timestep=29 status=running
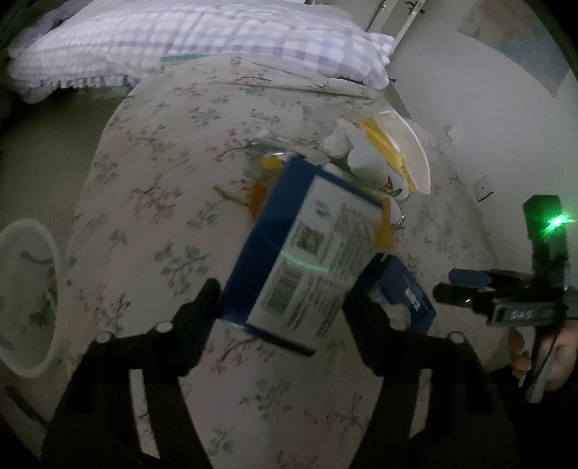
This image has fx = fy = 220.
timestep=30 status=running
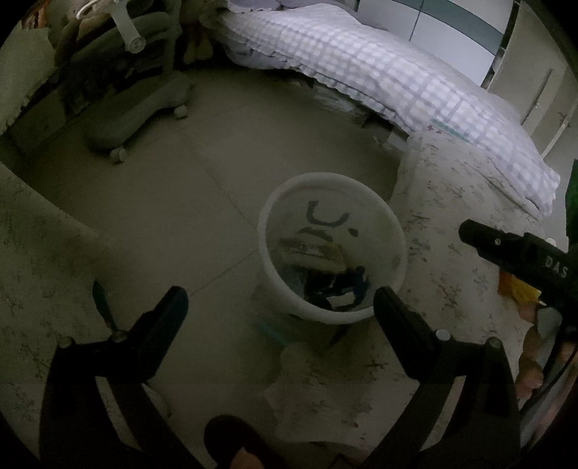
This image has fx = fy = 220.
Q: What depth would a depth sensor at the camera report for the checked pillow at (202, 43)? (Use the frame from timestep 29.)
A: 29.3 centimeters.
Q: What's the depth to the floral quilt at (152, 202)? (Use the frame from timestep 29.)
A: 18.0 centimeters.
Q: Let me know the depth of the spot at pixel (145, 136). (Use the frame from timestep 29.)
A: 21.2 centimeters.
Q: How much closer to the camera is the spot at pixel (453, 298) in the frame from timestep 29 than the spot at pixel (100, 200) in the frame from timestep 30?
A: 40.5 centimeters.
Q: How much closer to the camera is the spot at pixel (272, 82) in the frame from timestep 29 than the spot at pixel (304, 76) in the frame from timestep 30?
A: 64.5 centimeters.
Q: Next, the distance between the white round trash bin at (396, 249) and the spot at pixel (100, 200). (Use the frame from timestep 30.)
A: 79.7 centimeters.
